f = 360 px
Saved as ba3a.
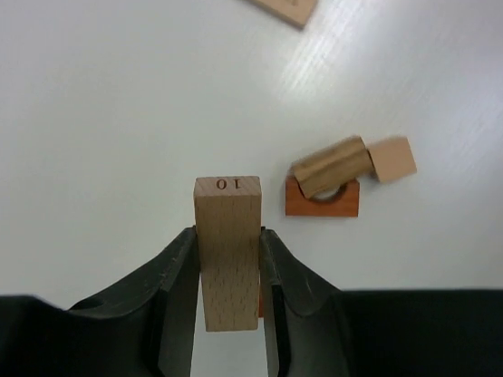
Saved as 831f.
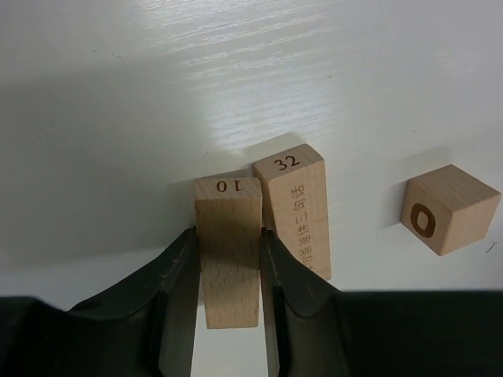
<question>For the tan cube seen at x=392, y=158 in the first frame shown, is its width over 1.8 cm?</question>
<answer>Yes.</answer>
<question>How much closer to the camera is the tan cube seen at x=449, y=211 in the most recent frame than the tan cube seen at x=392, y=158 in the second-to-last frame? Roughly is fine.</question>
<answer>11 cm.</answer>
